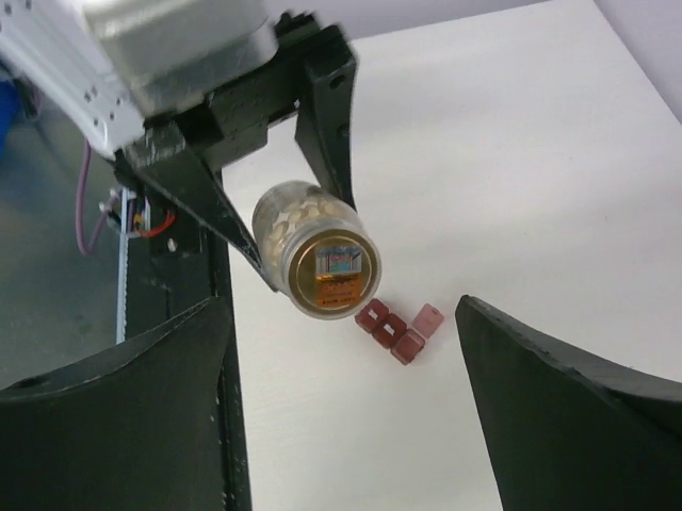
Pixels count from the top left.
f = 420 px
[INFO] gripper tip distance to the lid: 2.1 centimetres
[INFO] the pill bottle lateral displacement: 1.0 centimetres left
[INFO] the pill bottle depth: 16.2 centimetres
